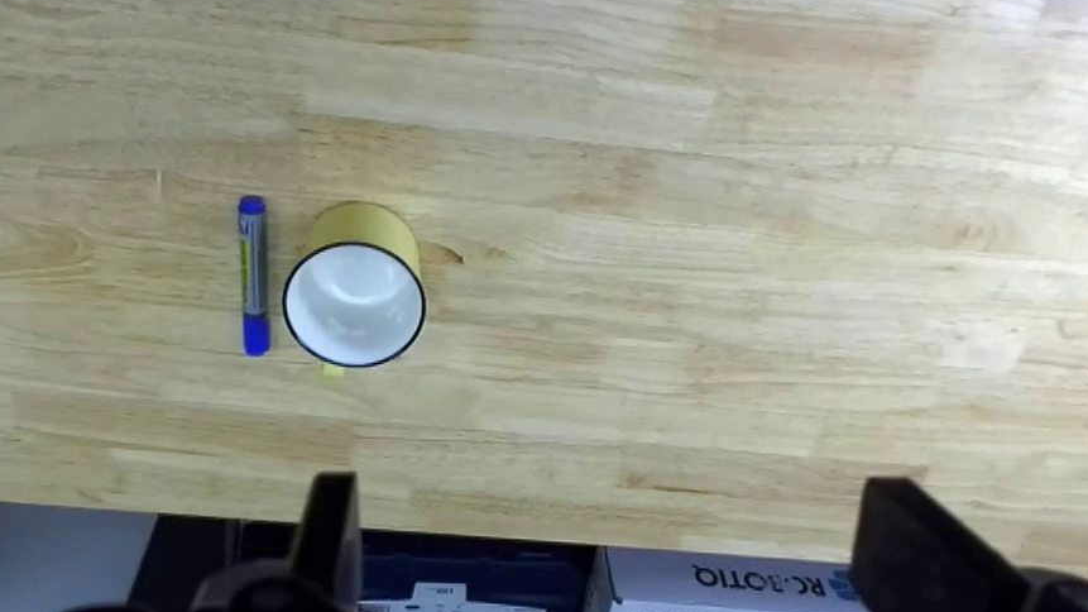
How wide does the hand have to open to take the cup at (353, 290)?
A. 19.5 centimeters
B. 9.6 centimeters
B

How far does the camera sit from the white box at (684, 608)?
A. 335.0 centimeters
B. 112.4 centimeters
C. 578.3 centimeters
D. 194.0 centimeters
B

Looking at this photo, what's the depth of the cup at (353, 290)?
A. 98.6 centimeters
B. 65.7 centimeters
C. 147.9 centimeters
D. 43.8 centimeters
B

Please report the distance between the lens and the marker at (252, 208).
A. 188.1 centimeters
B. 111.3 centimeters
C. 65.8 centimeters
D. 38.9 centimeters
C

